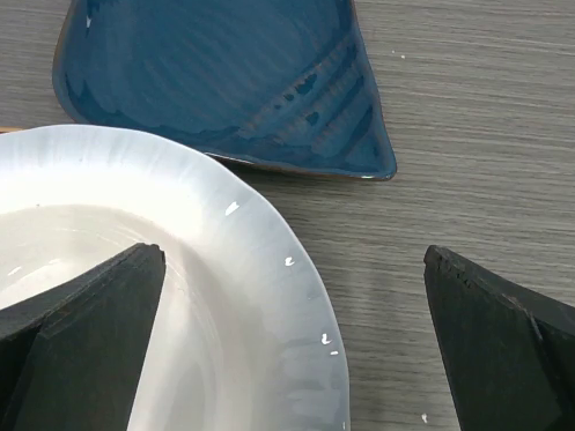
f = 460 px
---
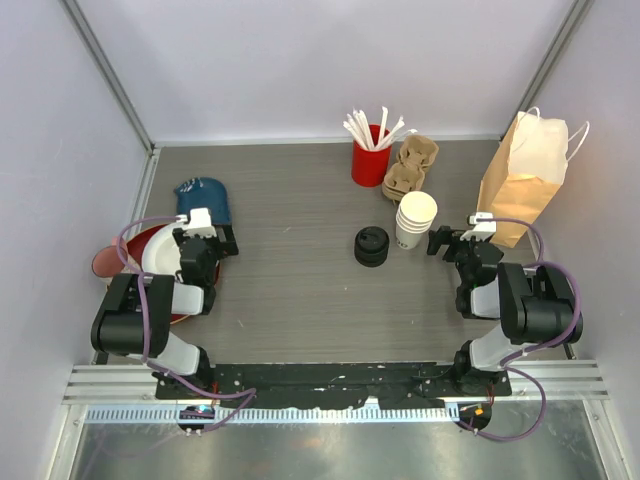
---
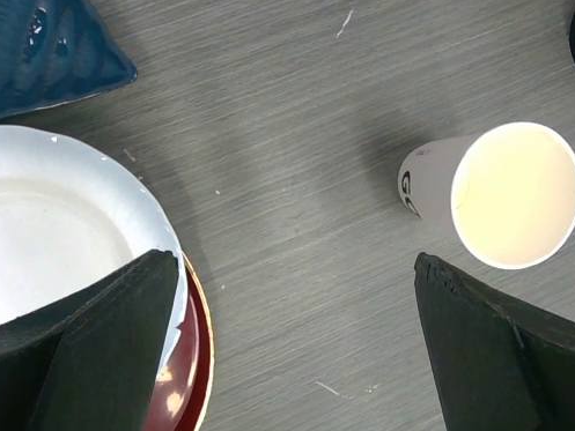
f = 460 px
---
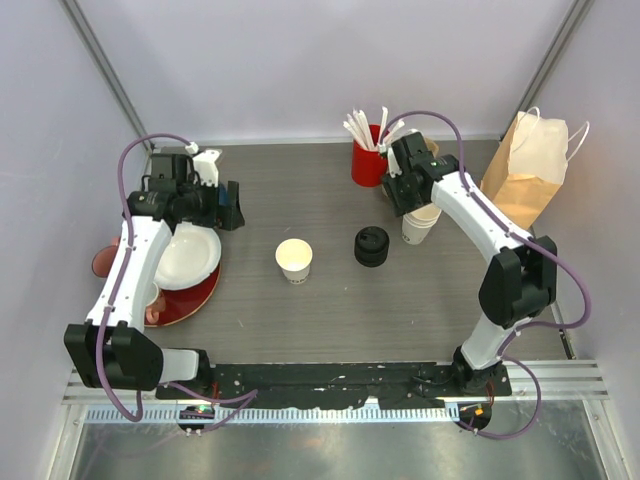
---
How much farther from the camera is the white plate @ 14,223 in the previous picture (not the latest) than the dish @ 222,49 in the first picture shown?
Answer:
54 mm
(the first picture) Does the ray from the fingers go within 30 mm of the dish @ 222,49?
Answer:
No
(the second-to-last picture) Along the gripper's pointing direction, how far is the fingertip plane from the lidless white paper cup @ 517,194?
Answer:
120 mm
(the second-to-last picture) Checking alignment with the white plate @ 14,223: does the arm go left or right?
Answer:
Left
